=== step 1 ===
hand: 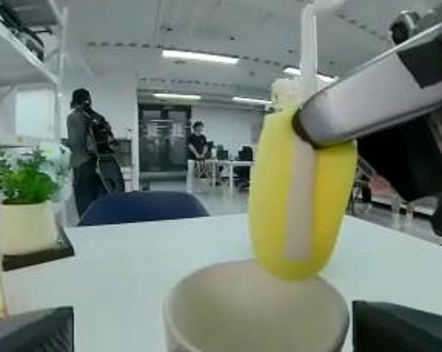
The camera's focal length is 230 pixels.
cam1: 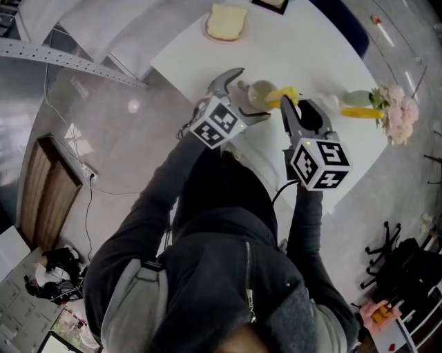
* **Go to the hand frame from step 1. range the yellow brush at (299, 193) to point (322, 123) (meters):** 0.04
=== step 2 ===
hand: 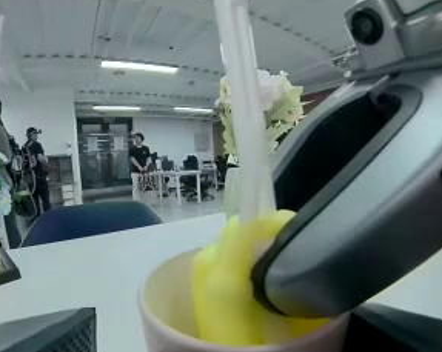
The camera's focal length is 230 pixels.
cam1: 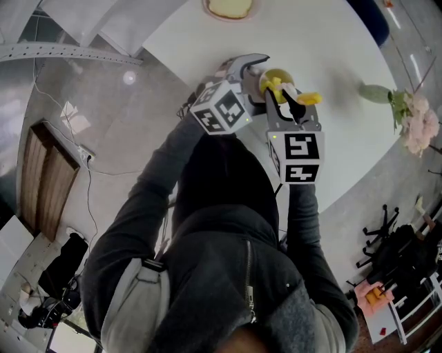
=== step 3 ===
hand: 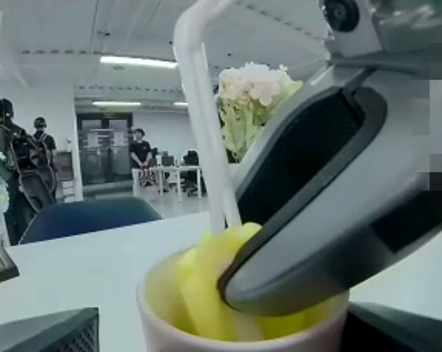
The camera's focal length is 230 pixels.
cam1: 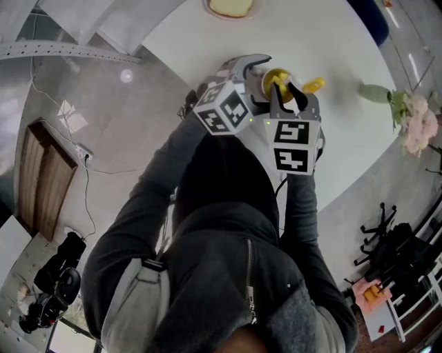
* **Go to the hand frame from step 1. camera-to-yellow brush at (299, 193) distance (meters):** 0.11
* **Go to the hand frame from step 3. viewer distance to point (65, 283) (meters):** 0.24
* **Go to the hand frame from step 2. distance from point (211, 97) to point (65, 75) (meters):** 2.81
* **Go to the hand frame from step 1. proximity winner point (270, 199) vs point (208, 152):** point (270, 199)
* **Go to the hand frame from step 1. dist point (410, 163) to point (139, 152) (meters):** 4.69
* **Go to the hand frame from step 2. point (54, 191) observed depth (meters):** 3.76
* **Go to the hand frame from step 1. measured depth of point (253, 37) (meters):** 3.50
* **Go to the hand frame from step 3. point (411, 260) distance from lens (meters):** 0.25
